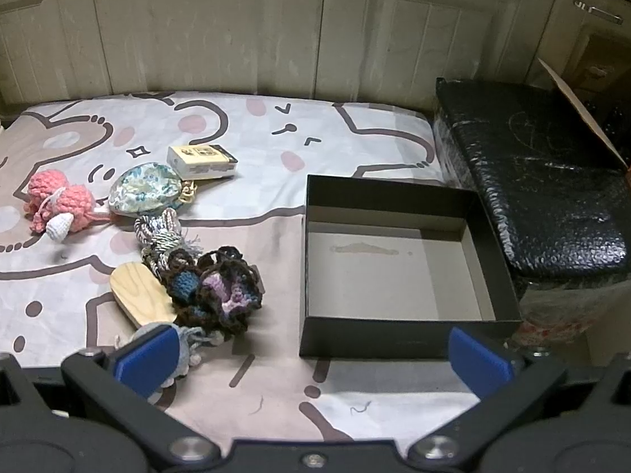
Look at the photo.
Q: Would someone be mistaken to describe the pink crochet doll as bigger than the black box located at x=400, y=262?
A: Yes.
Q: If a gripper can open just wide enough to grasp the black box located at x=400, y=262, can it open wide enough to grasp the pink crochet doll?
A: Yes.
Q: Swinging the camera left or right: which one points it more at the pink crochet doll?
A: Left.
